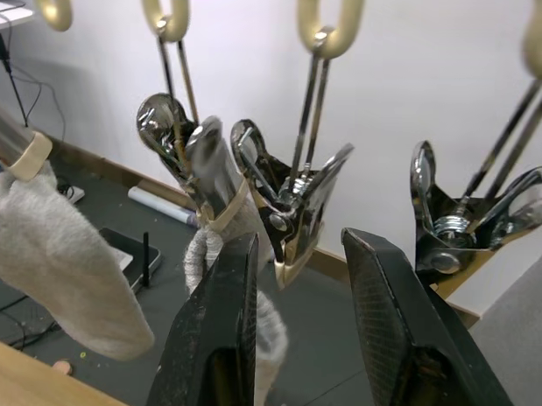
Query: Estimate the distance from the camera to the surface at (240,283).
Result: 7.3 cm
Query: Checking: how far is the surface at (372,382) from my camera right now?
Result: 7.5 cm
Query: From this vantage point, how far off is the surface at (188,345)?
Result: 6.1 cm
Query: the surface at (197,315) vs the surface at (146,193), which is further away
Result: the surface at (146,193)
Query: The surface at (183,341) is how far from the camera?
Result: 6.2 cm
Query: If I'm looking through this camera, how far away is the surface at (454,329)?
Result: 6.4 cm
